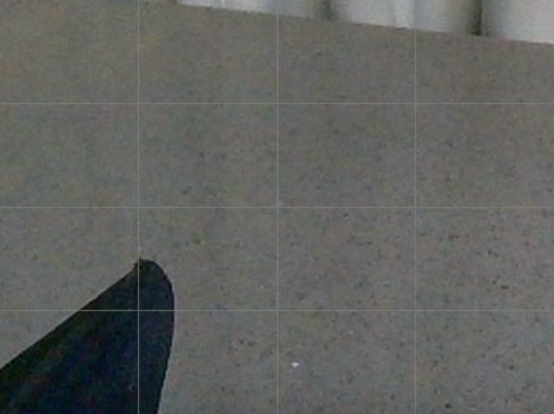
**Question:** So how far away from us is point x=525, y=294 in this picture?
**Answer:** 43.4 centimetres

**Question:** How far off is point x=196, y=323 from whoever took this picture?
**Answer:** 44.1 centimetres

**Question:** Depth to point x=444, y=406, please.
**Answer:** 38.2 centimetres

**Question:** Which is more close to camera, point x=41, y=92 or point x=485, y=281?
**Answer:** point x=485, y=281

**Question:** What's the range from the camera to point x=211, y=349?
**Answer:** 42.5 centimetres

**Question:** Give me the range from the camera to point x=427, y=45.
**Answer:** 68.3 centimetres

